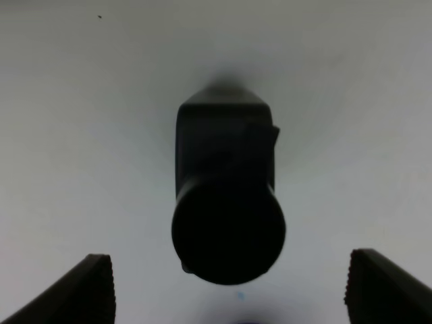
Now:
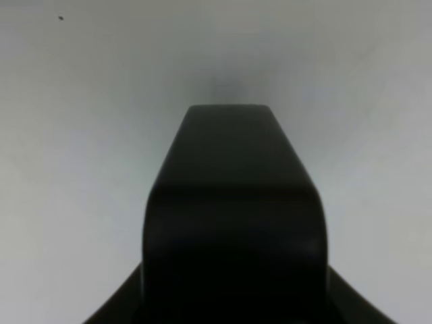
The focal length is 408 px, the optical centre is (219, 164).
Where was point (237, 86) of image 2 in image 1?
[230, 76]
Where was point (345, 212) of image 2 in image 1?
[314, 186]
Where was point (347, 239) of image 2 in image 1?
[315, 210]
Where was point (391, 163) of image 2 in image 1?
[351, 146]
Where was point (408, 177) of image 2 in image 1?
[365, 158]
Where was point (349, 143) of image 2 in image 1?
[317, 127]
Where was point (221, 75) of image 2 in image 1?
[218, 67]
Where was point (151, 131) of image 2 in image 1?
[160, 109]
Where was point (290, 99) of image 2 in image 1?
[271, 89]
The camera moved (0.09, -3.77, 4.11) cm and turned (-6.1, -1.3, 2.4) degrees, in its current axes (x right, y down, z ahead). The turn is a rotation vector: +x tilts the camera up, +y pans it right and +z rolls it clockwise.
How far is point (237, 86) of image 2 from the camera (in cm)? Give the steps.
In image 1: (230, 76)
Lens distortion: small
Corrected for the turn = (230, 76) rotated by (6.1, 1.3, -2.4) degrees = (235, 29)
Disparity in y = 29 - 86 = -57 px
Pixels from centre = 29 - 164 = -135 px
Depth = (focal length · move down - pixels from centre · move ahead) / disparity = (408 · (-3.77) - (-135) · 4.11) / (-57) = (-1538.16 - (-554.85)) / (-57) = -983.31 / (-57) = 17.3 cm
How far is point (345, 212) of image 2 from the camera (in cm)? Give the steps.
In image 1: (314, 186)
Lens distortion: small
Corrected for the turn = (314, 186) rotated by (6.1, 1.3, -2.4) degrees = (324, 138)
Disparity in y = 138 - 212 = -74 px
Pixels from centre = 138 - 164 = -26 px
Depth = (focal length · move down - pixels from centre · move ahead) / disparity = (408 · (-3.77) - (-26) · 4.11) / (-74) = (-1538.16 - (-106.86)) / (-74) = -1431.3 / (-74) = 19.3 cm
